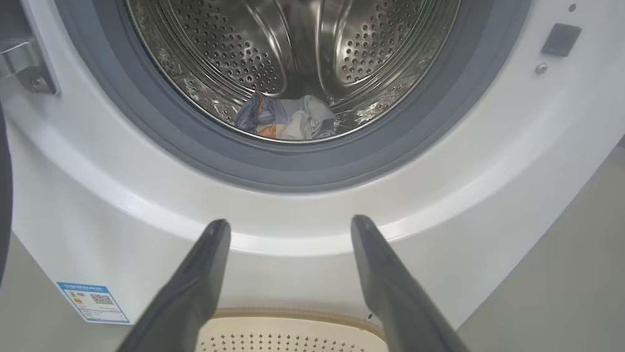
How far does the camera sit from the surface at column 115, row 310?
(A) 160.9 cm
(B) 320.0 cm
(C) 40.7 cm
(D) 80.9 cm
C
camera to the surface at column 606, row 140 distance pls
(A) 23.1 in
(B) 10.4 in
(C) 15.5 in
B
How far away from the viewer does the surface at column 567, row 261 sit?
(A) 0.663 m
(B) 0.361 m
A
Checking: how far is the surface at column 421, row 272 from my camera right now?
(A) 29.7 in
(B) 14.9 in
B
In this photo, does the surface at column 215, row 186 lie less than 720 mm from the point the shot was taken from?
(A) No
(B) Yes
B
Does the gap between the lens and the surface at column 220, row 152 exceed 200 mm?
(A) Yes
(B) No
A
